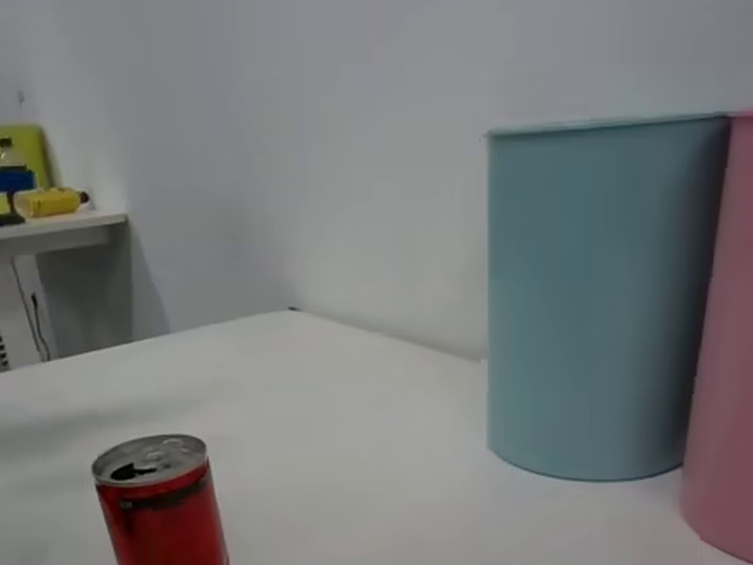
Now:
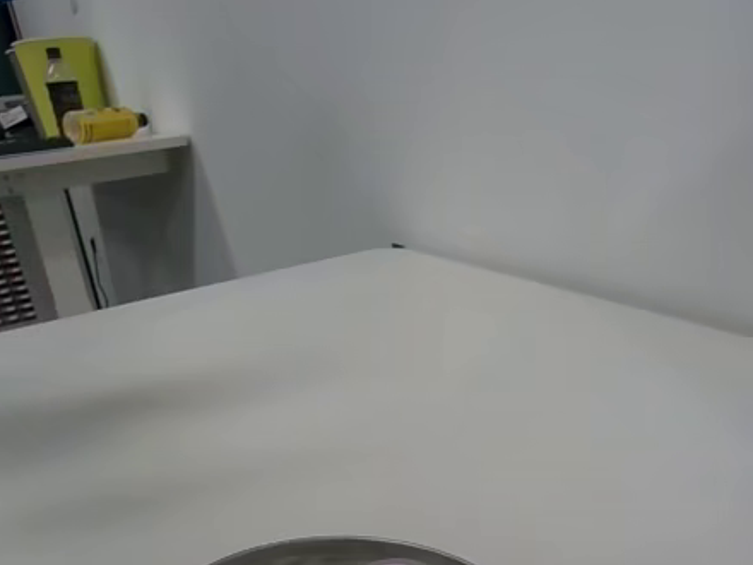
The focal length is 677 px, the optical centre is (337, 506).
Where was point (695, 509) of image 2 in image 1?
[423, 462]
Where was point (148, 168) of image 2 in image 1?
[89, 240]
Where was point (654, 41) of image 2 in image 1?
[435, 183]
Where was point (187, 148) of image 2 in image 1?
[124, 224]
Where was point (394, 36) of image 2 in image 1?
[280, 158]
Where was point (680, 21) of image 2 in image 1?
[446, 173]
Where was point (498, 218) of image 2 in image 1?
[357, 290]
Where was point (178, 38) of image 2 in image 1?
[116, 136]
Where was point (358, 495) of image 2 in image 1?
[235, 464]
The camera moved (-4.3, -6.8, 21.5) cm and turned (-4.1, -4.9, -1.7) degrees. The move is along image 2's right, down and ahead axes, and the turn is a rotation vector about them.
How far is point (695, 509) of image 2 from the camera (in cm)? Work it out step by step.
In image 1: (423, 462)
Lens distortion: small
With the camera's turn undone = (423, 462) rotated by (4.1, 4.9, 1.7) degrees = (486, 416)
Disparity in x = 486 - 695 = -209 px
Pixels from centre = 486 - 337 = 149 px
Depth = (focal length * move right - pixels from centre * move ahead) / disparity = (677 * (-4.3) - 149 * 21.5) / (-209) = (-2911.1 - 3203.5) / (-209) = -6114.6 / (-209) = 29.3 cm
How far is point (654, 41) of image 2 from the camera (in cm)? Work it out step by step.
In image 1: (435, 183)
Lens distortion: too large to triangulate
Depth ≈ 45.3 cm
